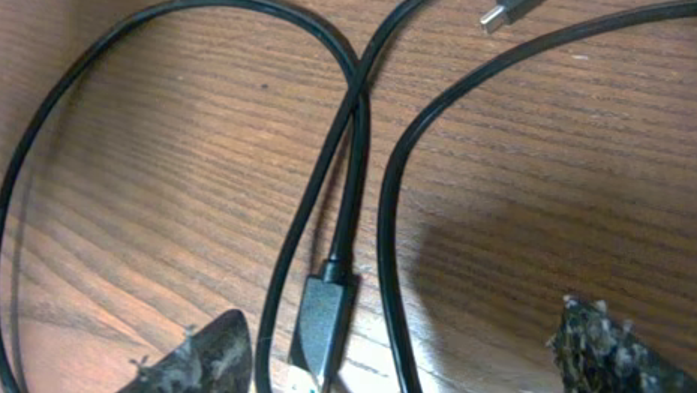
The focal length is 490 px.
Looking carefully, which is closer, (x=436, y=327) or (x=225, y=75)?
(x=436, y=327)

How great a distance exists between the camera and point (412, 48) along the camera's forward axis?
5.98 inches

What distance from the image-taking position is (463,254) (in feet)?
0.445

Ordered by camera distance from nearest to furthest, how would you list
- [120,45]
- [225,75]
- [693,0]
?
[693,0] < [225,75] < [120,45]

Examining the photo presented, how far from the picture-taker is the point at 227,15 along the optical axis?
0.188 m

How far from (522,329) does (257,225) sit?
9.1 centimetres

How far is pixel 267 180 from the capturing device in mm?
169

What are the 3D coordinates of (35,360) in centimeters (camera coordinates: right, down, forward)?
(-12.3, 6.5, 20.4)

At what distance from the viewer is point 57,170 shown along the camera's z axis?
8.52 inches

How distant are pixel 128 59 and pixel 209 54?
0.043 meters

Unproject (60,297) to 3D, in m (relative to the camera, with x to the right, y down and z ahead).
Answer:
(-0.113, 0.040, 0.203)

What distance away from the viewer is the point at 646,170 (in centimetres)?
11.8

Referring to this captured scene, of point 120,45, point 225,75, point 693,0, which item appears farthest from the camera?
point 120,45

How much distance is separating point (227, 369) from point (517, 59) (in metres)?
0.110

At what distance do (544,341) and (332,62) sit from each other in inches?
4.27

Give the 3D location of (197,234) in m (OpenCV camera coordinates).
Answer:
(-0.053, 0.013, 0.178)

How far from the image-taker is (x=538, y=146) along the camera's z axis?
0.131 metres

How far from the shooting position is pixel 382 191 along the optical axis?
14.8 cm

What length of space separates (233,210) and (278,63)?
2.13 inches

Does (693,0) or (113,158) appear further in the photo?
(113,158)

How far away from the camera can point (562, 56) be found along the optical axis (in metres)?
0.131

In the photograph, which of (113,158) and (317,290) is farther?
(113,158)
